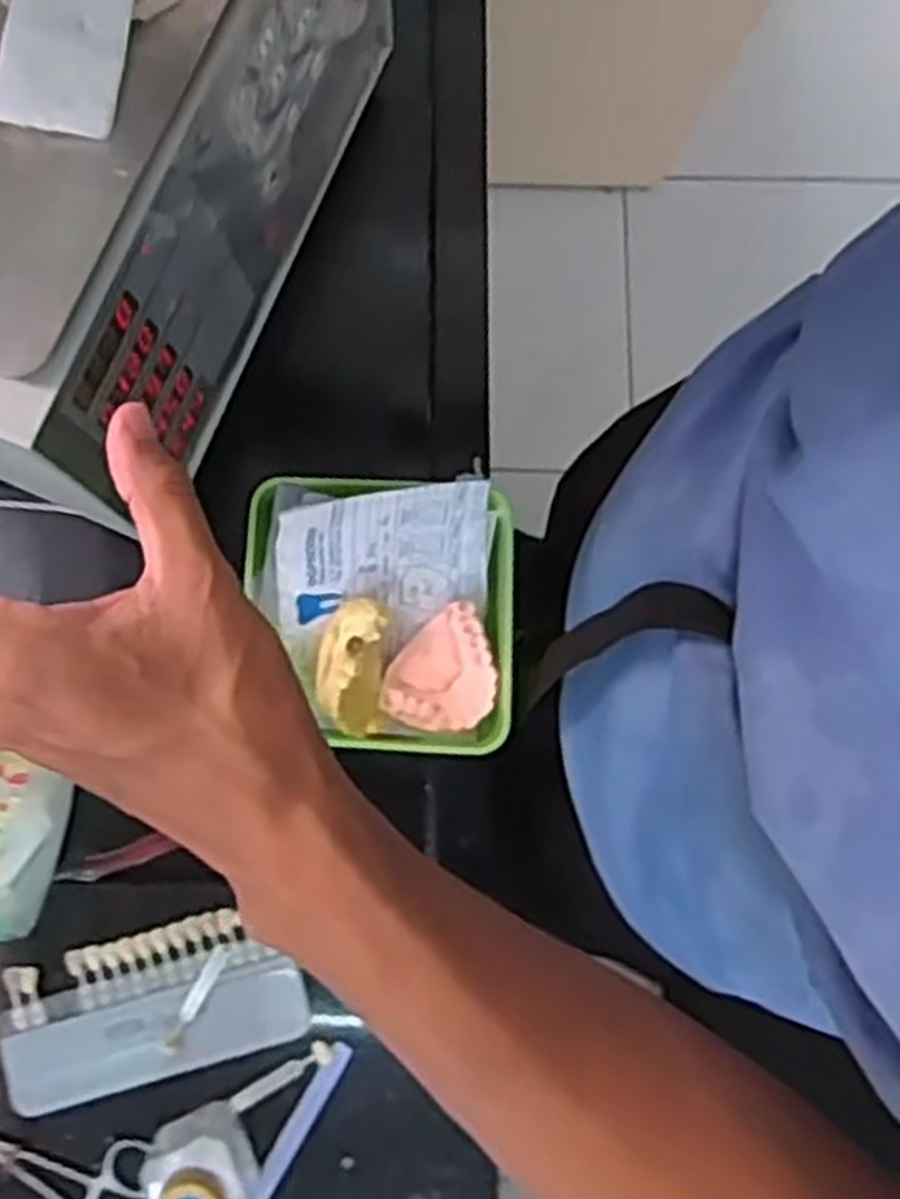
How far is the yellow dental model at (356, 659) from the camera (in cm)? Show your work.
Edges: (358, 596), (343, 734)
True size ~ 7.0 cm
Size in pixels = sqrt((358 - 343)**2 + (734 - 596)**2) = 139 px
Focal length ~ 1070 px
Distance = focal length * true size / size in pixels = 1070 * 7.0 / 139 = 53.9 cm
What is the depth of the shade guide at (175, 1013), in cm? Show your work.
Edges: (0, 1062), (302, 975)
True size ~ 15.5 cm
Size in pixels = sqrt((302 - 0)**2 + (1062 - 975)**2) = 314 px
Distance = focal length * true size / size in pixels = 1070 * 15.5 / 314 = 52.8 cm
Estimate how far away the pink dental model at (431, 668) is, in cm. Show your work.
Edges: (455, 600), (455, 736)
True size ~ 6.9 cm
Size in pixels = 736 - 600 = 136 px
Distance = focal length * true size / size in pixels = 1070 * 6.9 / 136 = 54.3 cm
